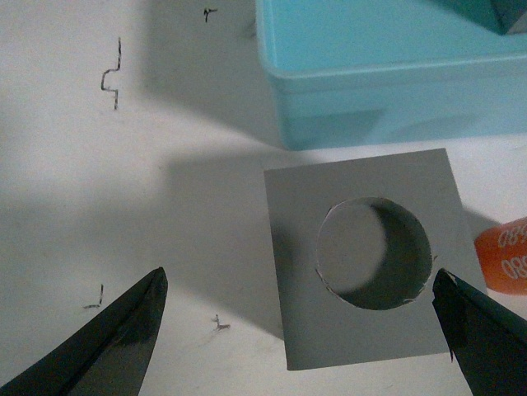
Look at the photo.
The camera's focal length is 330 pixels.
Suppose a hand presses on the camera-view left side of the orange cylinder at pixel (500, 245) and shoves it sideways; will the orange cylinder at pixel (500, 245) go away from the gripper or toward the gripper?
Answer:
Away from the gripper.
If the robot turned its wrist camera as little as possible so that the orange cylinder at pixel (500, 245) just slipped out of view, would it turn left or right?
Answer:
Left.
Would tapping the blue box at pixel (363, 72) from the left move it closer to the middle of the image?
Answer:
No.
